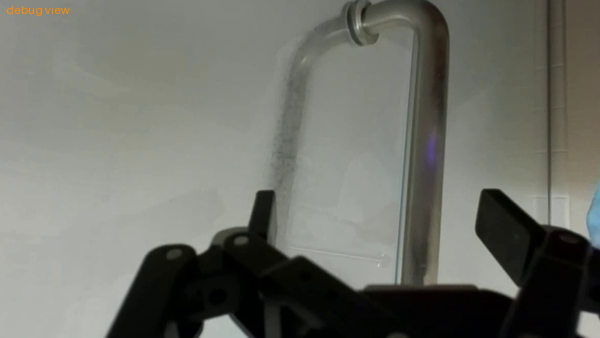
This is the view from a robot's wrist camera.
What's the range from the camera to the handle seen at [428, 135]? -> 20.9cm.
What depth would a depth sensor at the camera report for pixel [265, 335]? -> 10.2cm.
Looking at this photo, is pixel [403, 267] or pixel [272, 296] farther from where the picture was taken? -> Pixel [403, 267].
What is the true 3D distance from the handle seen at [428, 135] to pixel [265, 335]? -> 14.9cm.
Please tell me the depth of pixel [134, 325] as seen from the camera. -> 8.2cm.
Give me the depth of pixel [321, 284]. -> 8.9cm.
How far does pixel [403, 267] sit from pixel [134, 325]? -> 15.0cm.
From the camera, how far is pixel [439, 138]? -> 20.9cm.
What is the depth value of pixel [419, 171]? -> 20.7cm.
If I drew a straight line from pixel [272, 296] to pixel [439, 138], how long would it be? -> 15.3cm.
